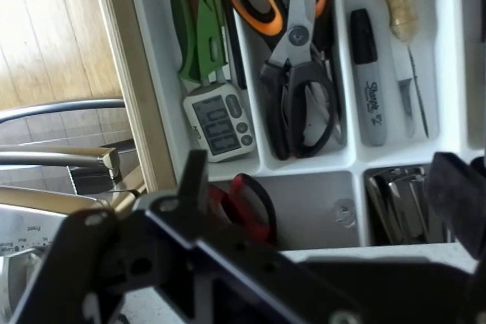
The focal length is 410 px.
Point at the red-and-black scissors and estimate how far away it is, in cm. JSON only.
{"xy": [293, 27], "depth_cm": 36.9}
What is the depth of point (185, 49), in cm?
45.7
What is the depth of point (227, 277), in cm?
8.6
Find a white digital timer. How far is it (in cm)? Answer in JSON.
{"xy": [223, 132], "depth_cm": 45.4}
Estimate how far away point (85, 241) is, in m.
0.099
